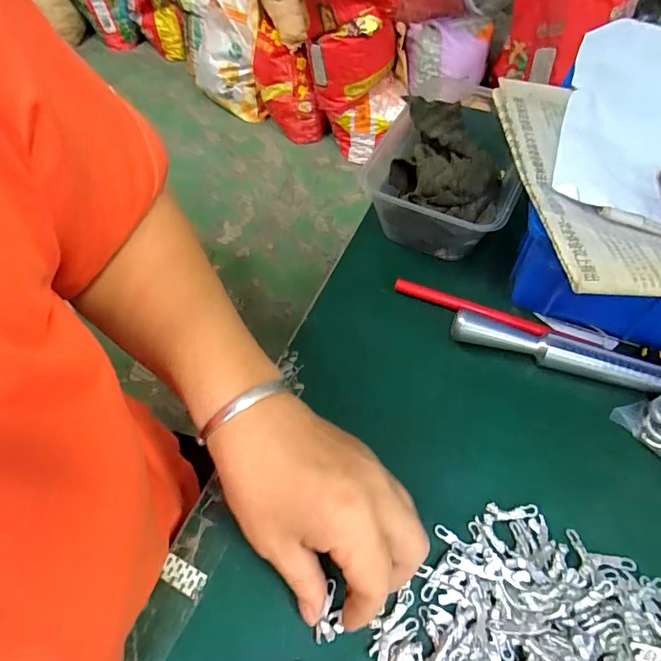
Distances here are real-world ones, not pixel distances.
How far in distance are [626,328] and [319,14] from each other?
140.4 cm

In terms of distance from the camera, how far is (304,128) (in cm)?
159.8

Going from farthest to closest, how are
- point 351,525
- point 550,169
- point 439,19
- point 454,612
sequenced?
point 439,19 → point 550,169 → point 454,612 → point 351,525

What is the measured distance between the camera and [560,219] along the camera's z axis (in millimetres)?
254

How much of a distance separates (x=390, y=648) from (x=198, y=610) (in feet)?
0.335

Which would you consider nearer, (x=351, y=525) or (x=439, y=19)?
(x=351, y=525)

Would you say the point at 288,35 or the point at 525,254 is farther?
the point at 288,35

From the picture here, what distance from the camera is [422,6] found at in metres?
1.420

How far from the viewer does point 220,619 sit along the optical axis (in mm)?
238

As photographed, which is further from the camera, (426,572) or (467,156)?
(467,156)

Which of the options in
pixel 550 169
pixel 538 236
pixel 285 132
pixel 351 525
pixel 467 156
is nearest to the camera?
pixel 351 525

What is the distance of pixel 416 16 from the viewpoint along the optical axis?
1.444 m

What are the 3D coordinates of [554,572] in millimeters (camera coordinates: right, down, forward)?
(120, 129, 243)

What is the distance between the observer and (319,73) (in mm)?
1455

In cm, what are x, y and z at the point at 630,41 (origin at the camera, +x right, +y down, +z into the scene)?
(22.7, -21.9, 34.5)

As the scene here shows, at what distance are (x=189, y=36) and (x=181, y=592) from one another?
216.0 cm

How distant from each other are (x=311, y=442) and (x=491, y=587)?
12.7 centimetres

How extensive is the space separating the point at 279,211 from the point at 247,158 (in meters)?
0.335

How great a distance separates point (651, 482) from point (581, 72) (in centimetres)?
28.7

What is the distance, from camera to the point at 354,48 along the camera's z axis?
137.9 cm

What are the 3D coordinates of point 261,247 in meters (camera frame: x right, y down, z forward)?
(-0.219, -0.260, 1.434)

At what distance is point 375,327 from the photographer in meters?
0.339

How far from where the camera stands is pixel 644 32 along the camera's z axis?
0.348 m
